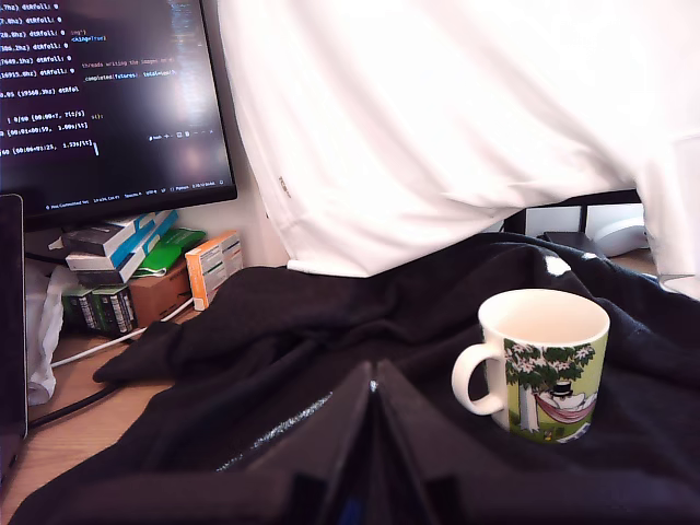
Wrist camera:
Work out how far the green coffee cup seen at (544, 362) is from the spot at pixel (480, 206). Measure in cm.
19
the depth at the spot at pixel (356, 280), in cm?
50
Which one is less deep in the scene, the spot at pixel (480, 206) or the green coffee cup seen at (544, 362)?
green coffee cup seen at (544, 362)
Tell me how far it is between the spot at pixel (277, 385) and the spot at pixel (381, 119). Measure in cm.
25
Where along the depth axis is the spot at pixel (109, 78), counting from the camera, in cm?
50
